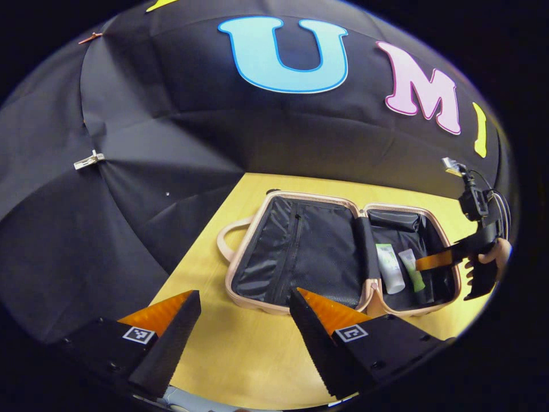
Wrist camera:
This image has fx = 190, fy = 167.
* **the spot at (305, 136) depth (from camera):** 467mm
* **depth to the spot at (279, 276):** 289mm
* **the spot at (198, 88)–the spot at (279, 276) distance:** 556mm
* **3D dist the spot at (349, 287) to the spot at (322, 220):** 182mm
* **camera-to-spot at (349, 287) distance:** 262mm
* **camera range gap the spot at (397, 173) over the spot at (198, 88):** 114mm
